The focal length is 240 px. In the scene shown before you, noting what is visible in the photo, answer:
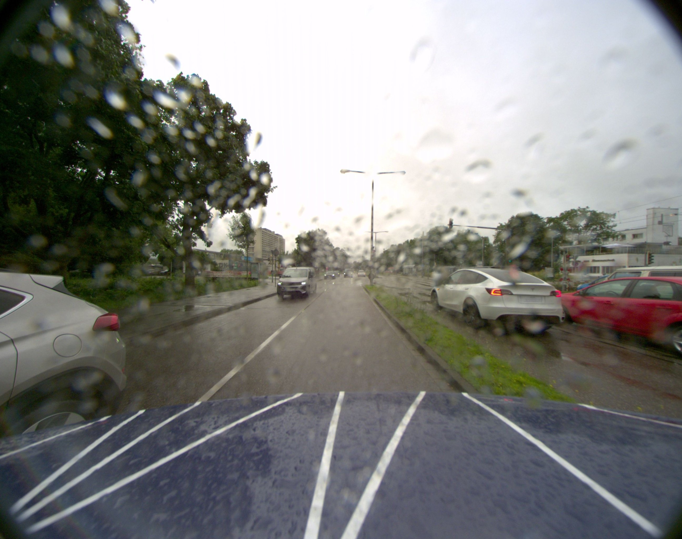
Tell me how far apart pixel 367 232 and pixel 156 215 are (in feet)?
147

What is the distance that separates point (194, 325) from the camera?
24.8 feet

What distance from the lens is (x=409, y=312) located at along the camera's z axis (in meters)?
7.04

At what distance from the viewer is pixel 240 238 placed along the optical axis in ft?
69.2

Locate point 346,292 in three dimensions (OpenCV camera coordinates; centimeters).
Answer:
(34, 157, 1872)

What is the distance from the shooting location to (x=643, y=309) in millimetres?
4959

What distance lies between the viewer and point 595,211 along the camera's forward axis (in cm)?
6501

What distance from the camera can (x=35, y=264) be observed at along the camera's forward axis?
21.0 m

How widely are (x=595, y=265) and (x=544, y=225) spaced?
15659mm

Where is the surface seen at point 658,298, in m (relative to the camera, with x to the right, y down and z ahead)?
(6.24, 0.52, 4.72)

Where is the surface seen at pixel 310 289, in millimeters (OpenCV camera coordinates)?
(-1895, 1005, 14067)

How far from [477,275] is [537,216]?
82.3 m

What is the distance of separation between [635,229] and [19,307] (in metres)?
103

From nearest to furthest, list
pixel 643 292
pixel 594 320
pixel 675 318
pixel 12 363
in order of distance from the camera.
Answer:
1. pixel 12 363
2. pixel 675 318
3. pixel 643 292
4. pixel 594 320

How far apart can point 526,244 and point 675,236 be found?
115 ft

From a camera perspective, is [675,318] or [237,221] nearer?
[675,318]

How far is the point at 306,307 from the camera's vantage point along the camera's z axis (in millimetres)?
11047

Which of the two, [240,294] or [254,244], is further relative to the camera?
[254,244]

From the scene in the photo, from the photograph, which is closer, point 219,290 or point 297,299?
point 297,299

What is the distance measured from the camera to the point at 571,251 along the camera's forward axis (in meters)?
64.6

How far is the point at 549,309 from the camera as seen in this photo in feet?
16.6

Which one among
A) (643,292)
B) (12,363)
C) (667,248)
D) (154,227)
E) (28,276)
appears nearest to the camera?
(12,363)

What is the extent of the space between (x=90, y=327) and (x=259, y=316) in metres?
7.03
